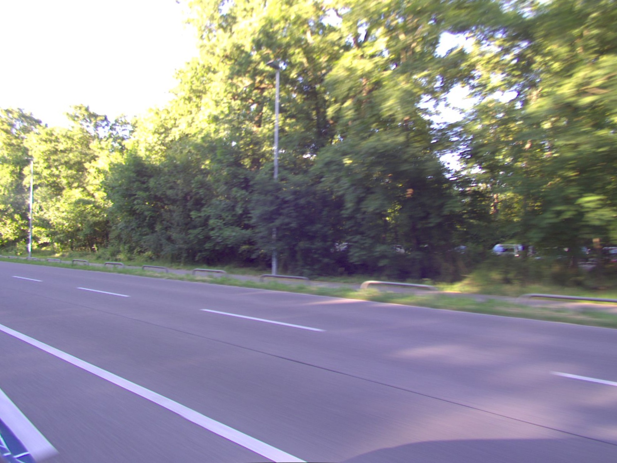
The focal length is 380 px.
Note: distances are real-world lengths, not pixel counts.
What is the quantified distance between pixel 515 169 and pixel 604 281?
7526 millimetres

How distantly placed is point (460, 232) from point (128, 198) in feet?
65.6

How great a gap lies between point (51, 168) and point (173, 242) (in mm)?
24937

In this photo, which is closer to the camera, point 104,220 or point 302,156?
point 302,156

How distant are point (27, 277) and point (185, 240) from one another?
7344mm

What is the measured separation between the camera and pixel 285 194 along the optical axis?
14.0 m

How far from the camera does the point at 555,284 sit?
1171 cm

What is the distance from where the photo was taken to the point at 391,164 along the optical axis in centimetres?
1162

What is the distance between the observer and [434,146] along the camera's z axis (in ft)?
51.0

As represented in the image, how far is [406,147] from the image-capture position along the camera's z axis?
11113mm

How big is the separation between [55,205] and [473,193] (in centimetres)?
3384

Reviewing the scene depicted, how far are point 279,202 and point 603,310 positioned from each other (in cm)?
994

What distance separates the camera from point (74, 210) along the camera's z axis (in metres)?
32.0

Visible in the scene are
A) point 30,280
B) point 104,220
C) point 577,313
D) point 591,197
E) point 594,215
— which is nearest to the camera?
point 577,313

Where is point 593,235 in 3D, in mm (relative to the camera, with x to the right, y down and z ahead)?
(7484, 116, 10389)

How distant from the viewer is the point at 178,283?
13.0 metres

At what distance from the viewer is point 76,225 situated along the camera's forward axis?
30.7 m

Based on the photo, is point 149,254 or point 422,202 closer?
point 422,202

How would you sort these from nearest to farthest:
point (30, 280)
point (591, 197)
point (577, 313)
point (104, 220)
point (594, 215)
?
point (577, 313) → point (591, 197) → point (594, 215) → point (30, 280) → point (104, 220)

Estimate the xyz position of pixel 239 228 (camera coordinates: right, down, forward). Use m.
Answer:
(-3.41, -0.14, 18.76)

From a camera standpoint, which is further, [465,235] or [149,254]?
[149,254]

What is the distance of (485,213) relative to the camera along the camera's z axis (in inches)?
533

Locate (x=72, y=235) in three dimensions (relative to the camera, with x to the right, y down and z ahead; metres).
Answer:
(-20.43, 0.31, 32.55)
